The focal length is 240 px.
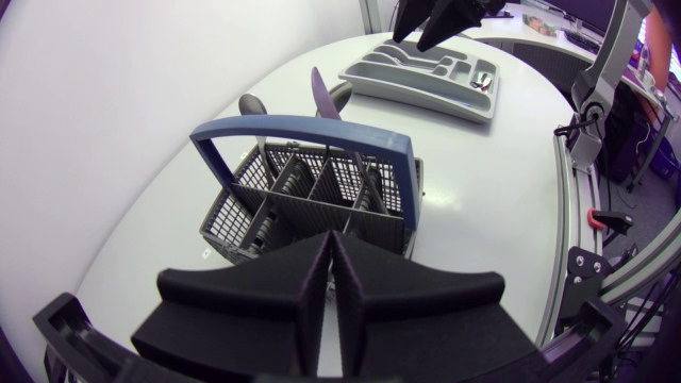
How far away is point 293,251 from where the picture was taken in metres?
0.073

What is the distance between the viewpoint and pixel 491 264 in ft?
0.813

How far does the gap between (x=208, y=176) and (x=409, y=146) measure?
48.6 centimetres

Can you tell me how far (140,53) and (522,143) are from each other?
91.2 cm

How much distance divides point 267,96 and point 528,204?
70.0 cm

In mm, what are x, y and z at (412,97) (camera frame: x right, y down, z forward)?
(171, -159, 466)

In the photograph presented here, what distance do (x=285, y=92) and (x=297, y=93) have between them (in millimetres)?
44

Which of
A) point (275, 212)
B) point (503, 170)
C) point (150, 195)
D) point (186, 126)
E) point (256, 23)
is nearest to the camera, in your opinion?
point (275, 212)

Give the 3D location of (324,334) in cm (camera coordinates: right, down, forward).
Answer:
(-0.8, 19.5, 24.6)

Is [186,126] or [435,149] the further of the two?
[186,126]

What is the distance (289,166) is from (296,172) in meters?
0.014

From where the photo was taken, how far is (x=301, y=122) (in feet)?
0.511

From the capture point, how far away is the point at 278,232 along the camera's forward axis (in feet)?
0.944

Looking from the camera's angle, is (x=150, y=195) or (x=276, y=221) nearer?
(x=276, y=221)

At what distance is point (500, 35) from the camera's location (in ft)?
2.388

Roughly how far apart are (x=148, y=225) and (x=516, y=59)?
1186 mm

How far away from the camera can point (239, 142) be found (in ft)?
1.817

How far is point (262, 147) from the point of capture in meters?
0.316

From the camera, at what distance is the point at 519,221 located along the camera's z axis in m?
0.269

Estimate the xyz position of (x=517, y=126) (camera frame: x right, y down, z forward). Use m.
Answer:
(0.390, -0.099, 0.385)

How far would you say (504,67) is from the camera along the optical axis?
54.0 cm

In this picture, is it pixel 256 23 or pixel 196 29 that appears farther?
pixel 256 23

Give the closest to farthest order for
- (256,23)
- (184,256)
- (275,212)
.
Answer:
(275,212)
(184,256)
(256,23)
